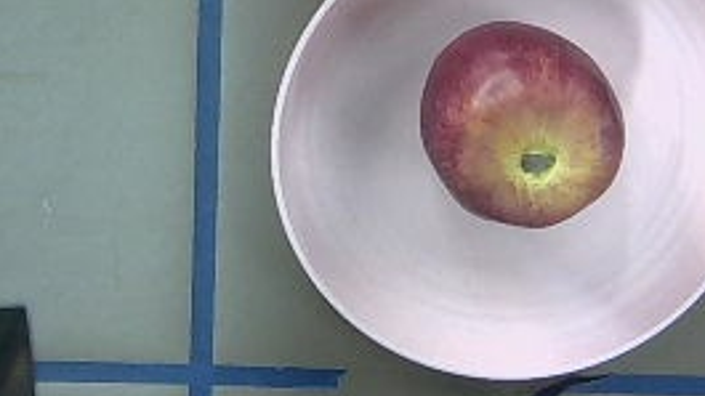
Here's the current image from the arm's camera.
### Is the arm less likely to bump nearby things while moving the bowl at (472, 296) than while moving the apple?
No.

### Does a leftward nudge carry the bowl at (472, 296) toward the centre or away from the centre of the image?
Toward the centre.

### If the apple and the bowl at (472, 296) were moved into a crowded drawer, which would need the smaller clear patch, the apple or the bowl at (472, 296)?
The apple.

